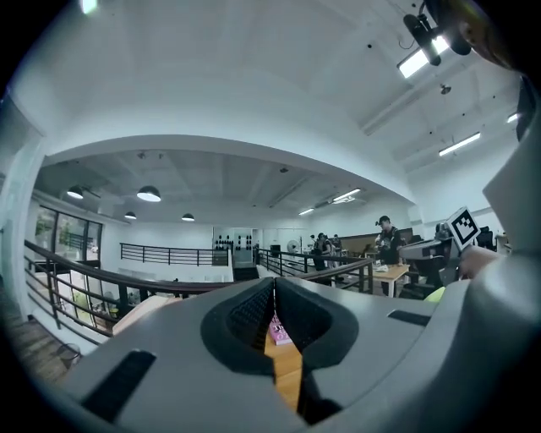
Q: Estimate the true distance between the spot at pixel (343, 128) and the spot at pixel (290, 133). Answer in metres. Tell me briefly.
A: Just about 1.27 m.
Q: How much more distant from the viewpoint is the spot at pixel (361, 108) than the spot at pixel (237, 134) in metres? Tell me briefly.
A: My estimate is 0.73 m.
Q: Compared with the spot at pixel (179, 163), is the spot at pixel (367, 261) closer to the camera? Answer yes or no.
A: Yes.
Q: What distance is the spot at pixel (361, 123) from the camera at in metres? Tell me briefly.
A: Close to 2.07 m.
